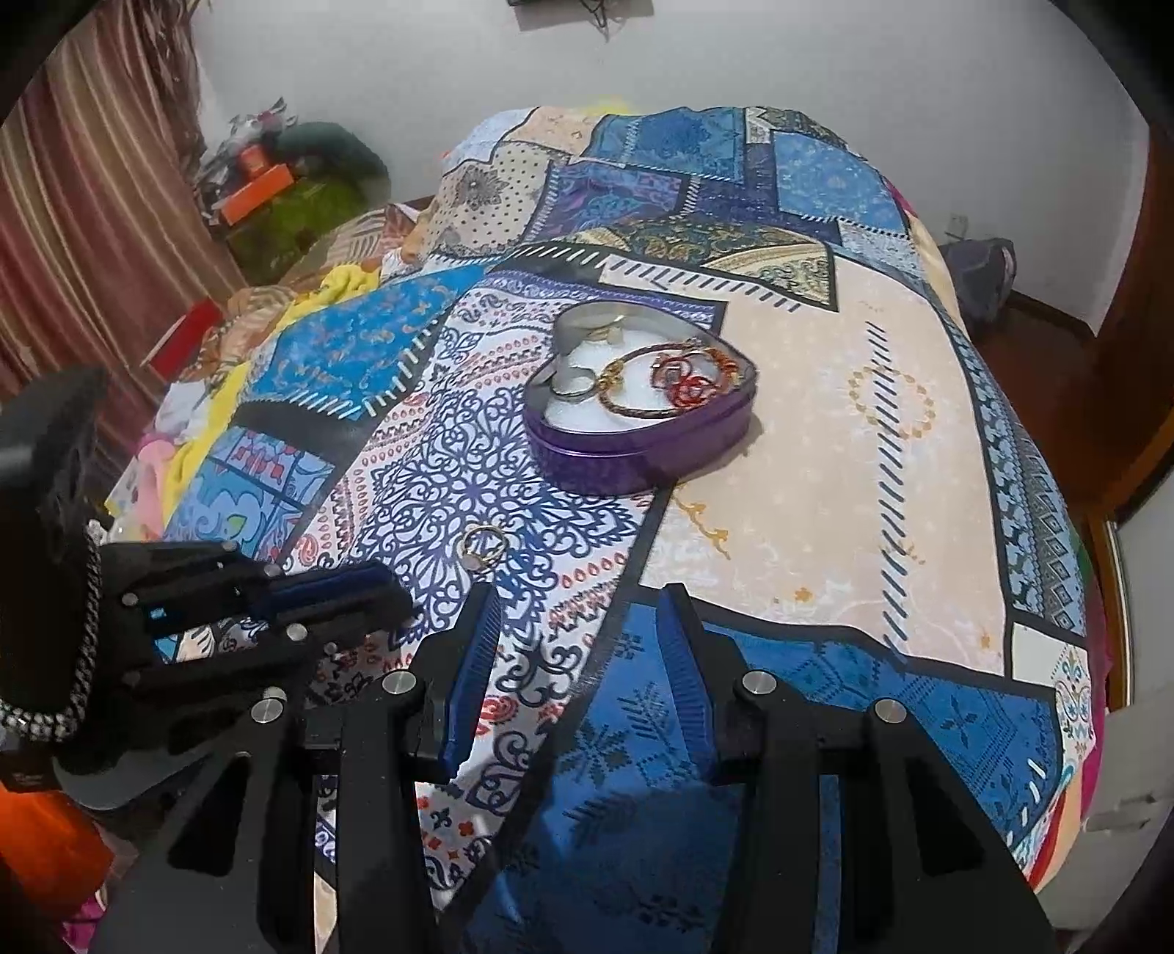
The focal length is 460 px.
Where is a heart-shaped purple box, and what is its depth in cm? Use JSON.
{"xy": [613, 461], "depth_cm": 17.0}
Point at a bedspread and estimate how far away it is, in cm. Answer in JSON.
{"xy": [886, 541], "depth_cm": 15.3}
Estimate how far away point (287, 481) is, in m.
0.219
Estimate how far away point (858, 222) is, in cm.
43.5
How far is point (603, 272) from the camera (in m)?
0.277
